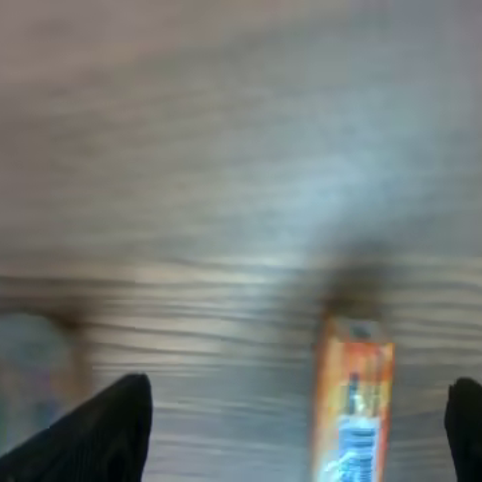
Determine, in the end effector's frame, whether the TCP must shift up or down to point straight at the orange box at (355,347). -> down
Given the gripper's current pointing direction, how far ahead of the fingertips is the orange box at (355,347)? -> 5.1 centimeters
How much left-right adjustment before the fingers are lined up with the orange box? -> right: 1.8 centimeters
